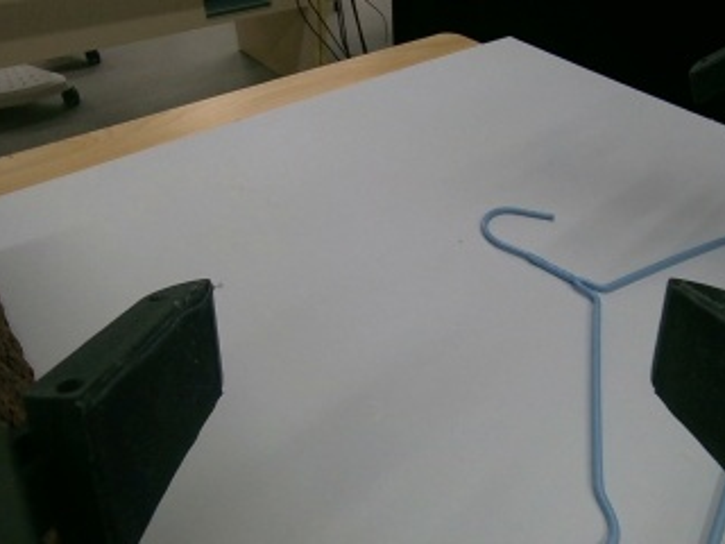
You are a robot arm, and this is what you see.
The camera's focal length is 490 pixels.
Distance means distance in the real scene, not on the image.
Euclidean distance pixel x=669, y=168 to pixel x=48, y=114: 1.702 m.
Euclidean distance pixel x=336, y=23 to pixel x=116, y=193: 1.439 m.
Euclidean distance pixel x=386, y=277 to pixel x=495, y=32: 0.960 m.
